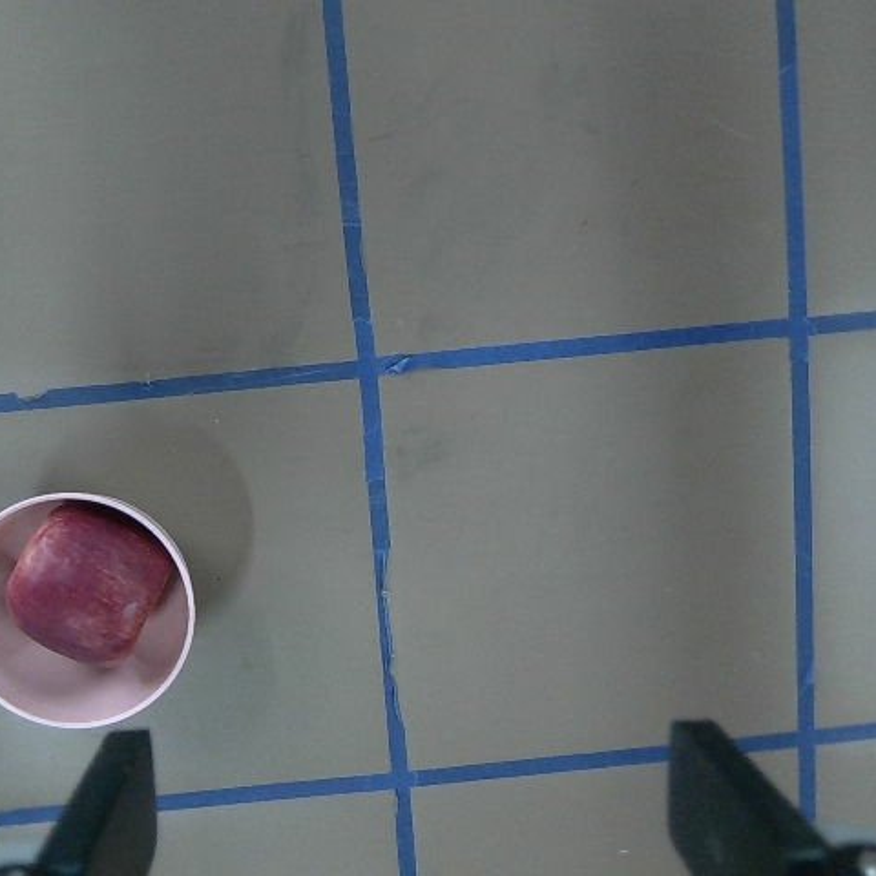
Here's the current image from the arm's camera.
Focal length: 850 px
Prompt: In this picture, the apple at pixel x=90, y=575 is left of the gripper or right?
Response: left

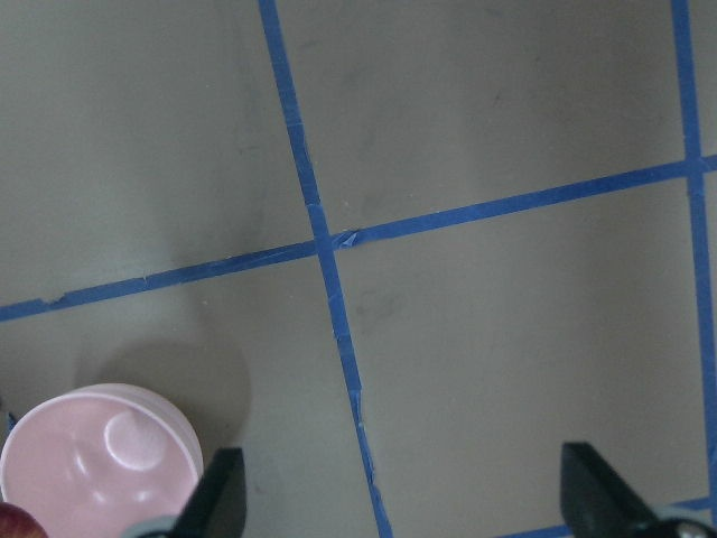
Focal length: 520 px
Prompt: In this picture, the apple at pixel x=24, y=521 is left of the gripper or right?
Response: left

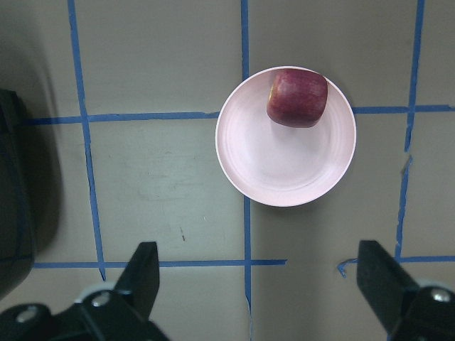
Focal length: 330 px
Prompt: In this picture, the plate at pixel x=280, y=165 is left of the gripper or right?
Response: right

